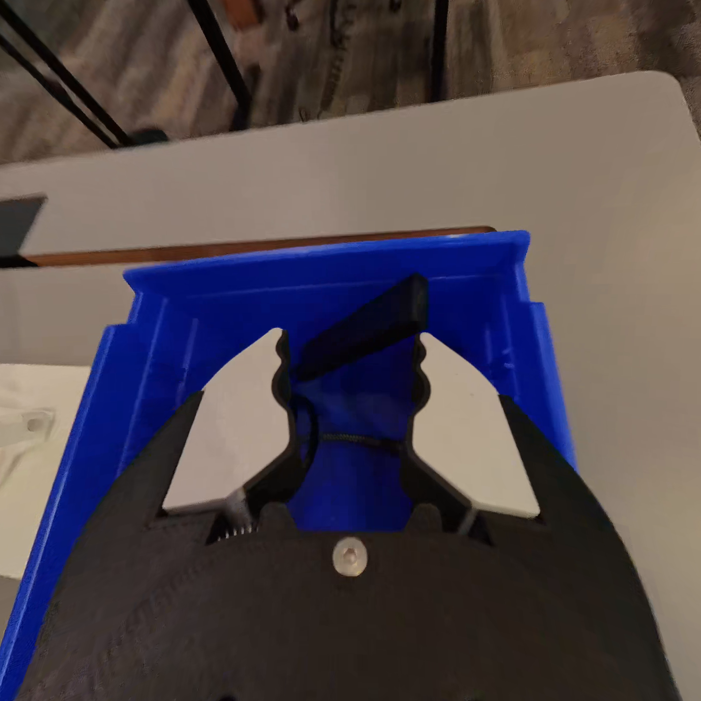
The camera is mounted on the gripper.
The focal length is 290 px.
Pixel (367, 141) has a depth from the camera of 30.5 centimetres.
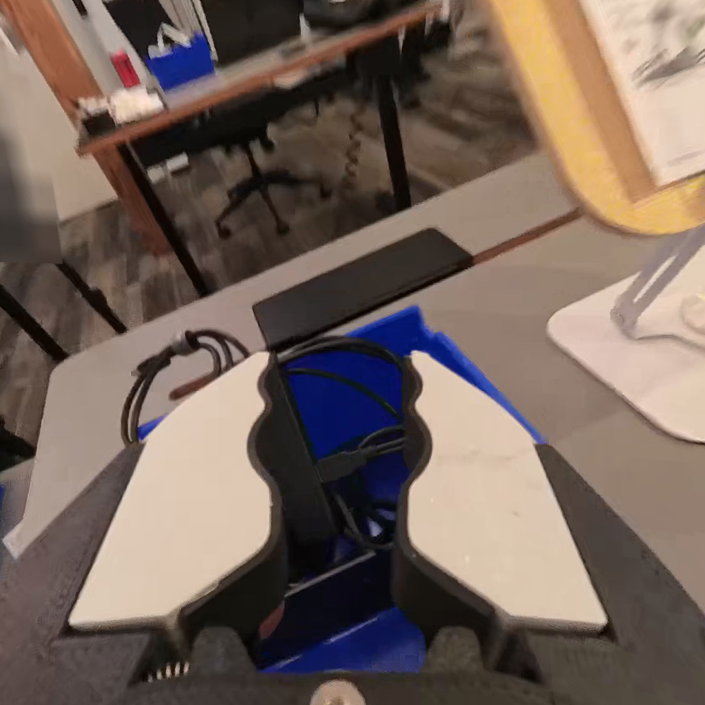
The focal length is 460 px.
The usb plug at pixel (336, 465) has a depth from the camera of 26.6 centimetres.
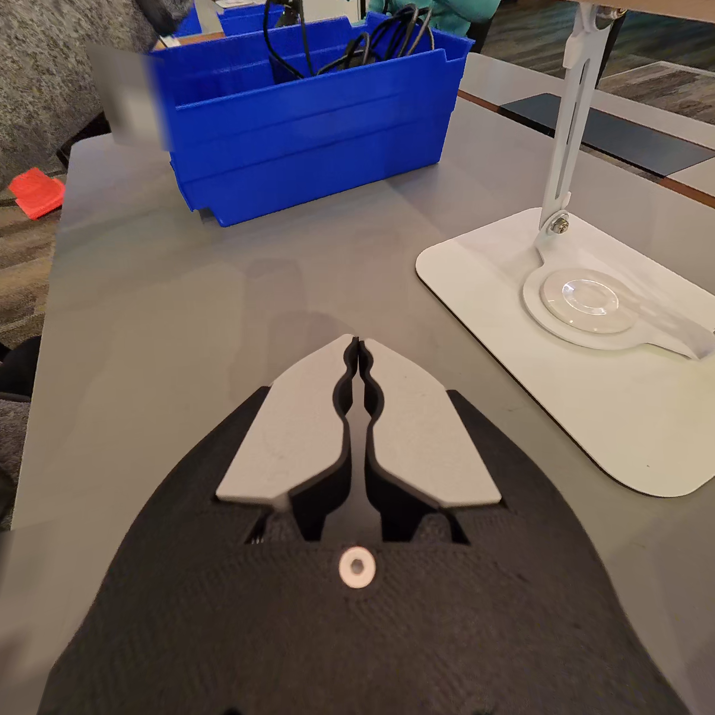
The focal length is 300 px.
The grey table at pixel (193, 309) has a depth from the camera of 24.7 centimetres.
